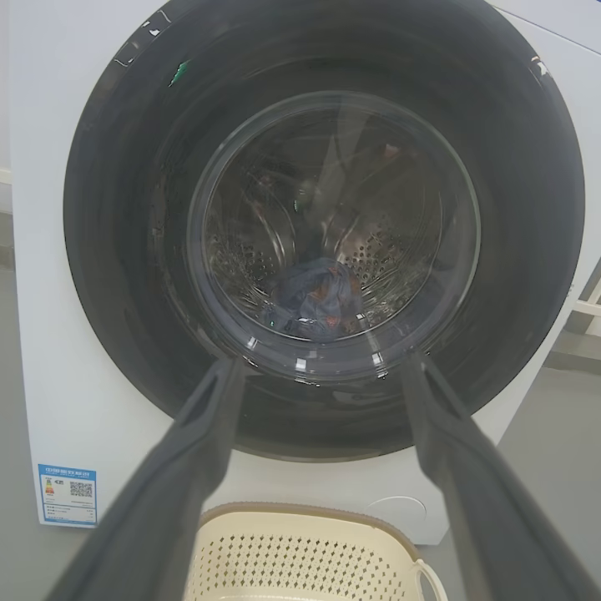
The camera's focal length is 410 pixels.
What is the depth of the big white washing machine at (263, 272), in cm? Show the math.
Physical span ≈ 57.6 cm
Endpoints: (17, 272), (590, 272)
Span in the image = 590 - 17 = 573 px
Distance from the camera = focal length · physical span / span in the image = 410 · 57.6 / 573 = 41.2 cm
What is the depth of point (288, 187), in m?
0.412
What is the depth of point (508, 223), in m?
0.383
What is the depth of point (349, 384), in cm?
45.4
